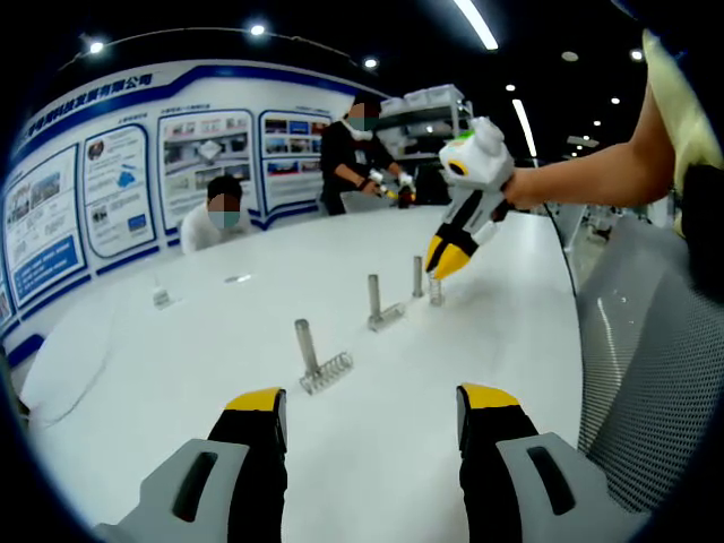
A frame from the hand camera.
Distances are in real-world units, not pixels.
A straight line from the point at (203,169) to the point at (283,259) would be 183.3 centimeters long.
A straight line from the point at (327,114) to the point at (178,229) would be 208.2 centimeters long.
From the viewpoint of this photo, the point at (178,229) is 155.8 centimeters away.
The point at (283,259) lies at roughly 58.0 centimeters from the camera.
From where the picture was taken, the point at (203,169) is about 158.8 centimeters away.
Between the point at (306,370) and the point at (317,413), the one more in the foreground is the point at (317,413).
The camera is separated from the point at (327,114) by 236.9 centimeters.
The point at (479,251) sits 53.8 centimeters from the camera.
